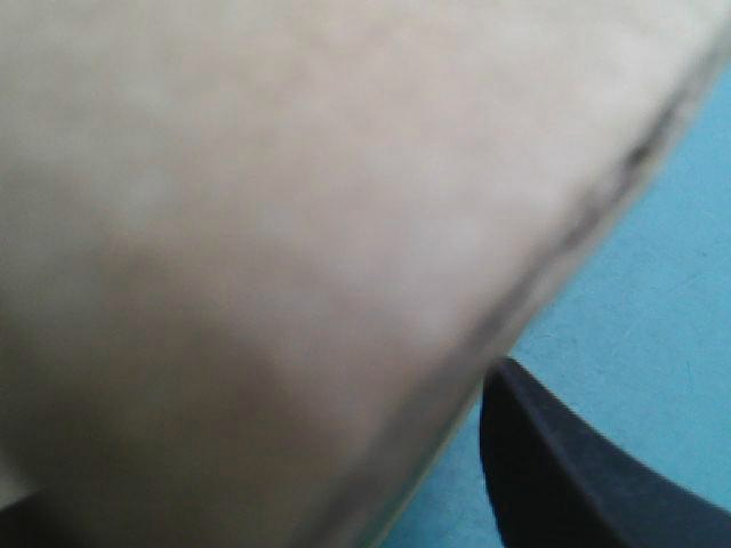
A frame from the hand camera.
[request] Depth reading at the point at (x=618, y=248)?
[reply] 9.4 inches
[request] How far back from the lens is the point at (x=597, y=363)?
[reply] 8.5 inches
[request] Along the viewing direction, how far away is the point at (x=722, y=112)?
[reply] 10.8 inches
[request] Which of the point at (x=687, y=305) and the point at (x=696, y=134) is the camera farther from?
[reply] the point at (x=696, y=134)
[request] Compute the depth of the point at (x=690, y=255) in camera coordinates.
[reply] 9.4 inches
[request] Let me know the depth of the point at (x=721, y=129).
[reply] 10.6 inches
